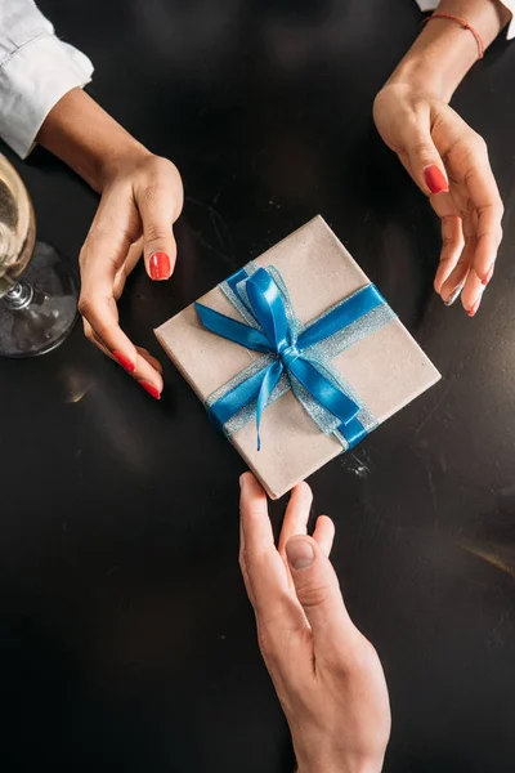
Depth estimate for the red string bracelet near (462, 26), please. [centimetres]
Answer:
72 centimetres
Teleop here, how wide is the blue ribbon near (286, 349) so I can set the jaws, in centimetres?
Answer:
13 centimetres
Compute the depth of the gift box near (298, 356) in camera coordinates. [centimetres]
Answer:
63 centimetres
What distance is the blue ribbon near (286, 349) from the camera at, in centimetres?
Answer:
63 centimetres
